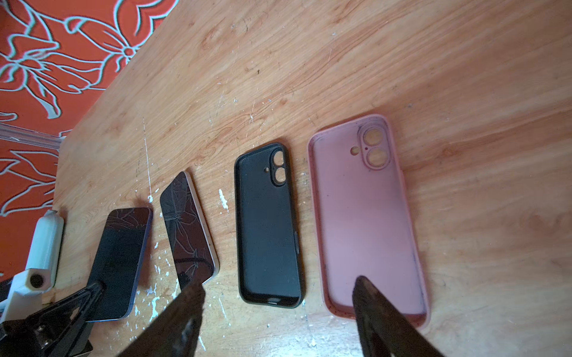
<question>Is the cased phone at pixel [124, 247] positioned less than 200 millimetres from the arm's fingertips? (Y/N)</question>
<answer>N</answer>
<question>Need the left-right offset of the empty pink case at pixel [365, 216] wrt the fingertips. (Unit: millimeters)</question>
<answer>right: 70 millimetres</answer>
<question>Give the along-axis distance from the fingertip plane to the empty pink case at pixel [365, 216]. (Unit: millimeters)</question>
<answer>73 millimetres</answer>
